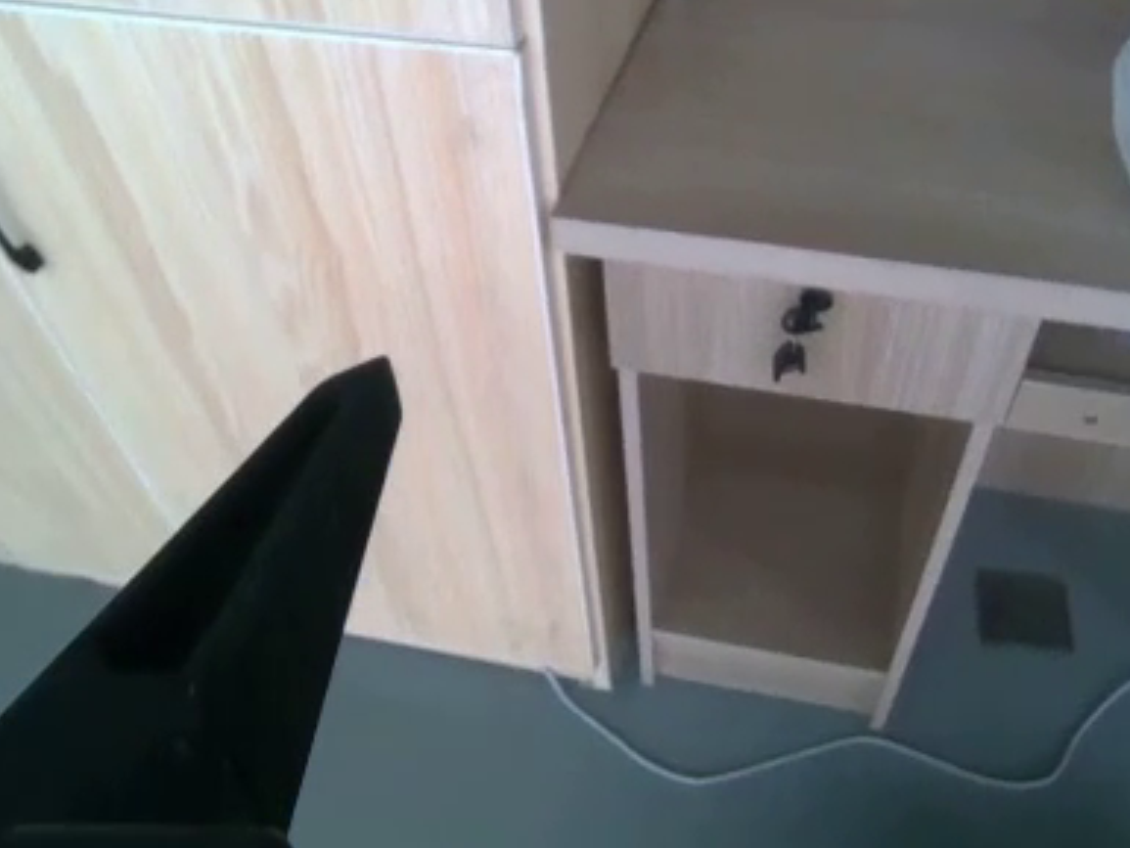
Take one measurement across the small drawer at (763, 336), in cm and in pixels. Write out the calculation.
Actual size ≈ 26.5 cm
Edges: (608, 314), (1018, 372)
Apparent size = sqrt((1018 - 608)^2 + (372 - 314)^2) = 414 px
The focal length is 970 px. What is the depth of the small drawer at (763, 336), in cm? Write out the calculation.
Depth = focal length * actual size / apparent size = 970 * 26.5 / 414 = 62.1 cm
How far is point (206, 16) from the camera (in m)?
0.516
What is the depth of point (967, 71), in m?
0.681
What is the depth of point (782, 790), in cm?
97.4
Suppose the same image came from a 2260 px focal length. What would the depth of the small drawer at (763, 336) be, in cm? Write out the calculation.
Depth = focal length * actual size / apparent size = 2260 * 26.5 / 414 = 144.7 cm
